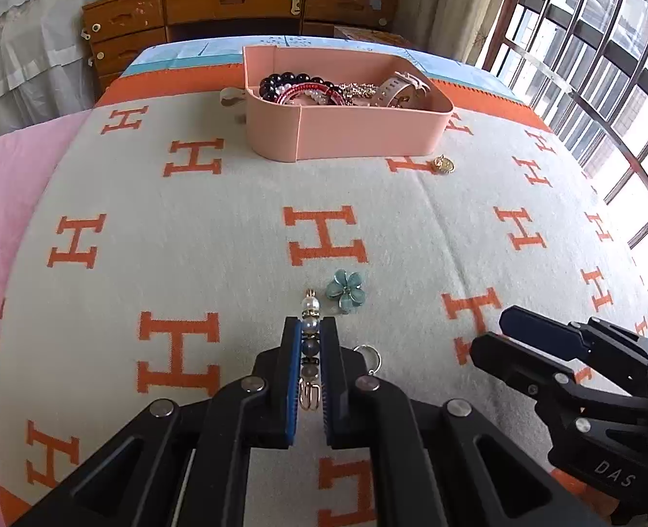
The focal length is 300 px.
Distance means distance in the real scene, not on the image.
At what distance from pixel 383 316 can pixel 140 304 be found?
137 mm

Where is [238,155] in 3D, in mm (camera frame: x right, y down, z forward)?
(-66, -82, 211)

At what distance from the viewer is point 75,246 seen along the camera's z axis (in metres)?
0.15

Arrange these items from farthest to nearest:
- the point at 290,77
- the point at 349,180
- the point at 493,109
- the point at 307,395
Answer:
the point at 493,109 → the point at 290,77 → the point at 349,180 → the point at 307,395

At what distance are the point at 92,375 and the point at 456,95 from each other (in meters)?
0.48

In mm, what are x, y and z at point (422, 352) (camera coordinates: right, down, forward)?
(54, 50, 154)

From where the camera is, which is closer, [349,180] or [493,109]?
[349,180]

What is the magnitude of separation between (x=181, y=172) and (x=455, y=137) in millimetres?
262

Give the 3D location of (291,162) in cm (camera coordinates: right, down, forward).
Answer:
(-2.4, -7.5, 21.3)

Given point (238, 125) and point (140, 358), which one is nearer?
point (140, 358)

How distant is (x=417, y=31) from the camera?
75.9cm

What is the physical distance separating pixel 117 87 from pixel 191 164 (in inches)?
8.60

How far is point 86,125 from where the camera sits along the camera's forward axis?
0.22 meters

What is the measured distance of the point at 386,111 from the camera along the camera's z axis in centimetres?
19.1

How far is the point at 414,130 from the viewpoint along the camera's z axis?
0.698ft

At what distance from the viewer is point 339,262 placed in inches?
6.92

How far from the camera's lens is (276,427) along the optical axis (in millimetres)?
69

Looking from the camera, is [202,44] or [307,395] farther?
[202,44]

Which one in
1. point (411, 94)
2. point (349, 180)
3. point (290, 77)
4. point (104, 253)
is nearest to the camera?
point (104, 253)

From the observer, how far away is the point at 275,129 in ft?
0.62

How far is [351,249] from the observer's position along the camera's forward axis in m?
0.18

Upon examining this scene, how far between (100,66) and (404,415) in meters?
1.37

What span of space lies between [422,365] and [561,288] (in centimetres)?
15.5
